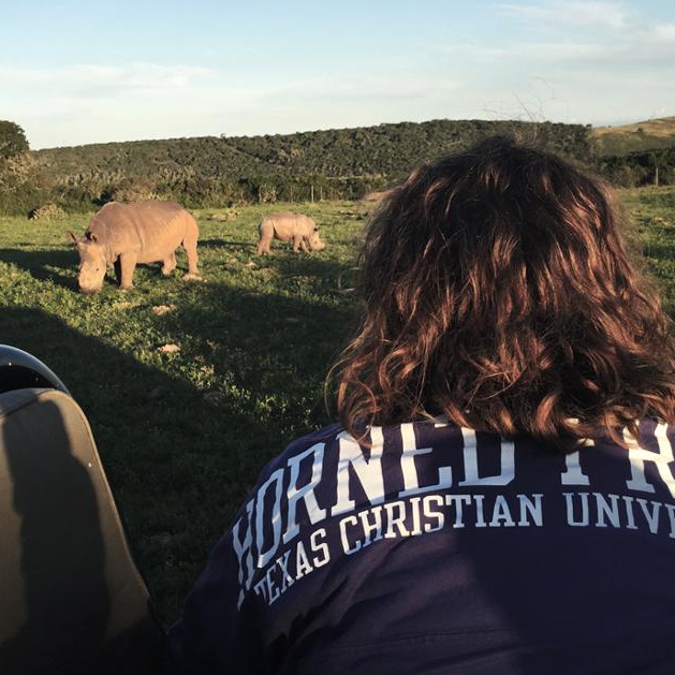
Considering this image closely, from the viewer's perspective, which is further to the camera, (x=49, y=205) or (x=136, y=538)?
(x=49, y=205)

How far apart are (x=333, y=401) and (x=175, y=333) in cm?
389

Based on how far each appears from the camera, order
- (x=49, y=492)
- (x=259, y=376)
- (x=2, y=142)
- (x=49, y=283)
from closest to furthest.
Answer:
(x=49, y=492)
(x=259, y=376)
(x=49, y=283)
(x=2, y=142)

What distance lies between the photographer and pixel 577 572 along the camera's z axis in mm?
1070

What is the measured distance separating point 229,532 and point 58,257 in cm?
1765

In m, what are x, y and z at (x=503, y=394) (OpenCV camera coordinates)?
(0.32, 0.11, 1.34)

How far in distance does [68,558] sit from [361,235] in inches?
42.9

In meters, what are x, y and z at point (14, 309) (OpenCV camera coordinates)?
(-5.30, -0.46, 11.57)

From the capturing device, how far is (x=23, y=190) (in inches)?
1521

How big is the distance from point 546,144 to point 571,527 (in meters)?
1.00

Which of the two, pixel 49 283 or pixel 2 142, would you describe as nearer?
pixel 49 283

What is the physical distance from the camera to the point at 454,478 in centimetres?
119

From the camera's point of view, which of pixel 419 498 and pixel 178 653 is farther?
pixel 178 653

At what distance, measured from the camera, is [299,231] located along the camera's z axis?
61.5ft

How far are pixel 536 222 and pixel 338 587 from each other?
0.78 m

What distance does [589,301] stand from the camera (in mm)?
1379

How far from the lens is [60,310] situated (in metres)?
11.5

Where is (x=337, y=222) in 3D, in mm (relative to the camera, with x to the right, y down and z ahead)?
(0, -4234, 25956)

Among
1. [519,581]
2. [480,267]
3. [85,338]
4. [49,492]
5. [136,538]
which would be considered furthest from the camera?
[85,338]

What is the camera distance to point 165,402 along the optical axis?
6.85m

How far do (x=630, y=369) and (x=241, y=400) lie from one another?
5536mm

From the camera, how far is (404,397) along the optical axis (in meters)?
1.44

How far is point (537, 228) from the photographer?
1.38 meters
